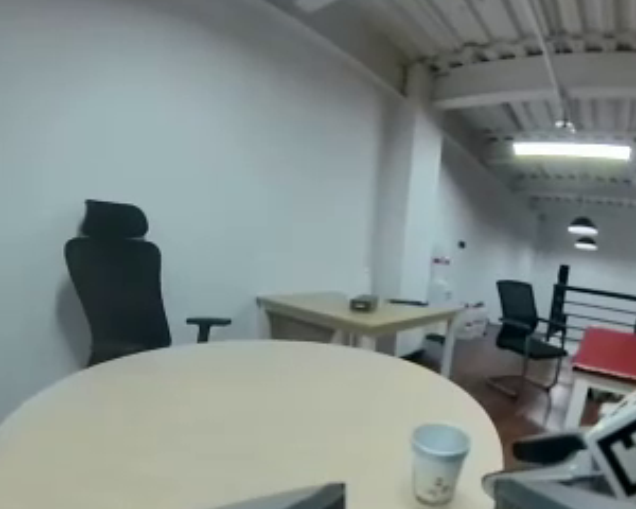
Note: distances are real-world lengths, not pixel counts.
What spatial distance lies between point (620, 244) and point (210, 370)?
17.082ft

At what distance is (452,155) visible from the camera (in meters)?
3.372

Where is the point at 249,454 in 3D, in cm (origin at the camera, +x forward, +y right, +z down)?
(42.0, -11.6, 28.6)

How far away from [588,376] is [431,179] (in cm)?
230.7

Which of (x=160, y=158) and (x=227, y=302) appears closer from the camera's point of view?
(x=160, y=158)

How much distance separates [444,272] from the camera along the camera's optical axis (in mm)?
3164

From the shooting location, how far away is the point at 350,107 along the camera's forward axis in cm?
235.3

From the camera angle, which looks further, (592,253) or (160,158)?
(592,253)

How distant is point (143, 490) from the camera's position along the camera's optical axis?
0.329 metres

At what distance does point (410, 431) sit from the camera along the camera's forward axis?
18.44 inches

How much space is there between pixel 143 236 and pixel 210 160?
51.7cm

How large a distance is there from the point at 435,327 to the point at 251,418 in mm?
2869

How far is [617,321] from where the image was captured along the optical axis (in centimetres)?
305.1

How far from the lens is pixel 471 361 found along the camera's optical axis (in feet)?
9.087

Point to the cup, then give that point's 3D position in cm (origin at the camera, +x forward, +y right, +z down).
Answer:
[442, 465], at (27.8, 12.7, 22.9)

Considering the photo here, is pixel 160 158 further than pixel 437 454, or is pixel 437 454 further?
pixel 160 158

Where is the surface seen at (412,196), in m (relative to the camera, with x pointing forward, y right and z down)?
(2.571, 0.749, -0.497)

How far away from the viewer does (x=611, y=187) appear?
331.2 centimetres
